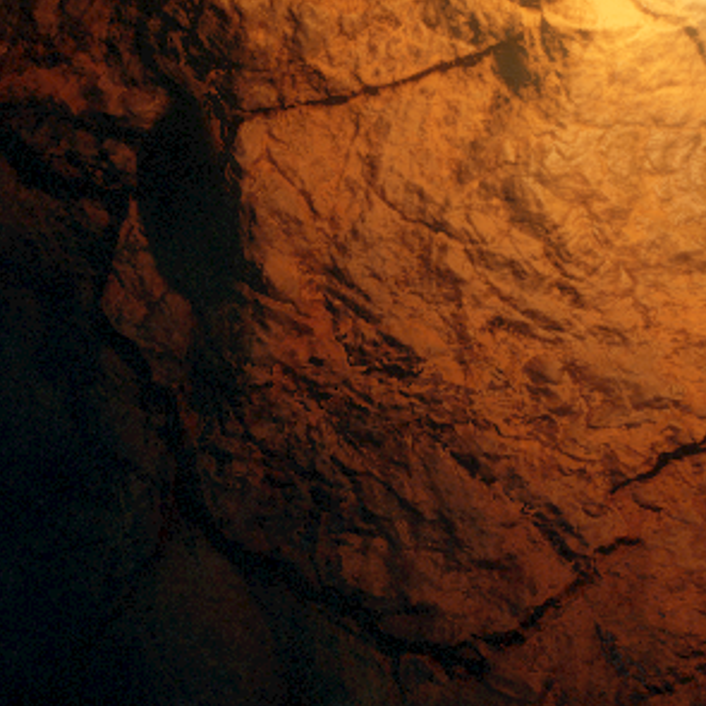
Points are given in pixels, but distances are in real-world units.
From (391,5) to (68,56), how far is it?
205cm

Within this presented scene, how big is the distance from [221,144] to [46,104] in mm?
1138

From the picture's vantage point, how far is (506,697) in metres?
4.30

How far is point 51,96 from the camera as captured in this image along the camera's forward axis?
4.37 meters

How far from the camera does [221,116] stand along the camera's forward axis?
476cm

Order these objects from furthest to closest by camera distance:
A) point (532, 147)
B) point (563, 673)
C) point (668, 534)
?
point (532, 147)
point (668, 534)
point (563, 673)

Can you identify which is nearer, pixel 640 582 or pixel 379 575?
pixel 640 582

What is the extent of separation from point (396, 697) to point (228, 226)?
3007mm

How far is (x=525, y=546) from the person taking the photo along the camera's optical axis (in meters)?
4.85

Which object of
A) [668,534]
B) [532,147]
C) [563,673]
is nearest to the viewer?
[563,673]

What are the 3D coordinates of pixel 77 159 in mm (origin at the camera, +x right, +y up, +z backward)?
(-1851, 1306, -4817)

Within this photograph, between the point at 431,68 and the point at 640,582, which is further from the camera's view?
the point at 431,68

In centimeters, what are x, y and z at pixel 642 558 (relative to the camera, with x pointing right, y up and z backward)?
(150, -108, -455)

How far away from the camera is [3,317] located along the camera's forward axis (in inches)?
213

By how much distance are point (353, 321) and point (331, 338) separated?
0.61 ft

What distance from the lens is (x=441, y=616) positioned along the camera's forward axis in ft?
15.3

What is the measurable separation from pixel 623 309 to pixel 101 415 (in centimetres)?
351

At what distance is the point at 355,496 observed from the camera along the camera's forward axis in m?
5.13

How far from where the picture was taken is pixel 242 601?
5087mm

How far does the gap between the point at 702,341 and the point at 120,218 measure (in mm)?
3776

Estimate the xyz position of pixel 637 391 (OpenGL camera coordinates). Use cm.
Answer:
(166, -20, -502)

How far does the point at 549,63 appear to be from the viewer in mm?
4842

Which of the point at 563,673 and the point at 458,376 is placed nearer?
the point at 563,673
